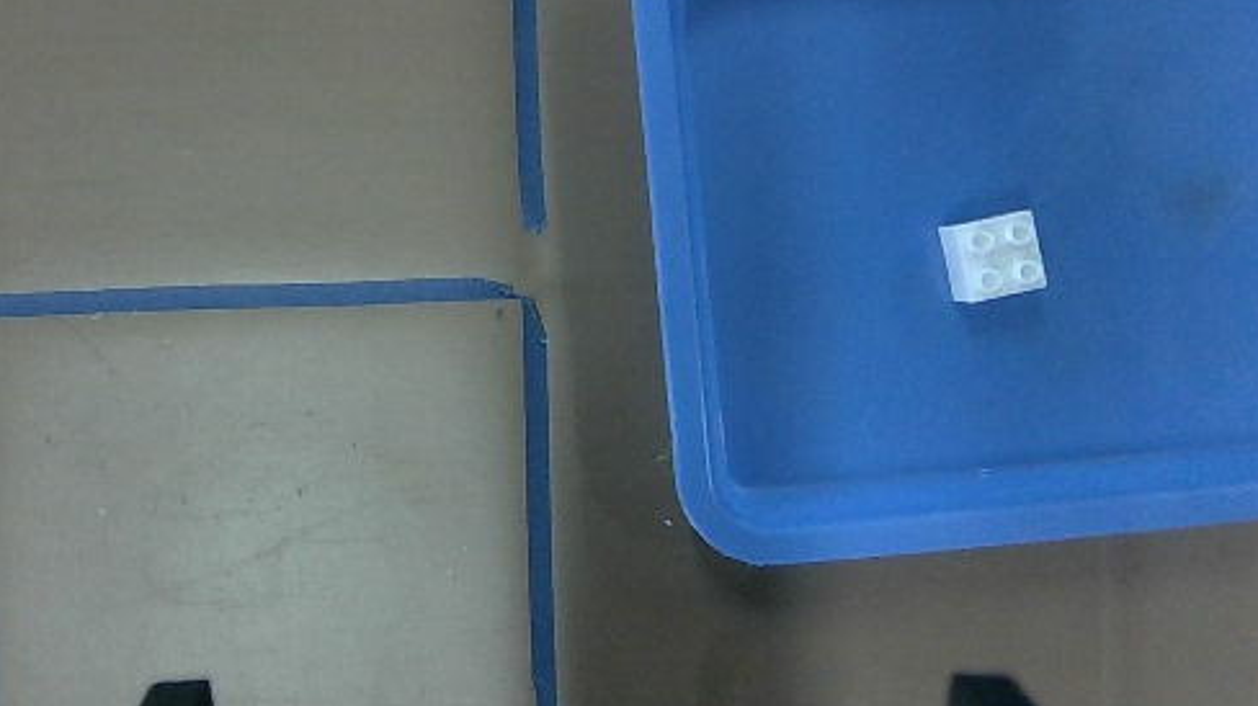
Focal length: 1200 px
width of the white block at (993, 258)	35 mm
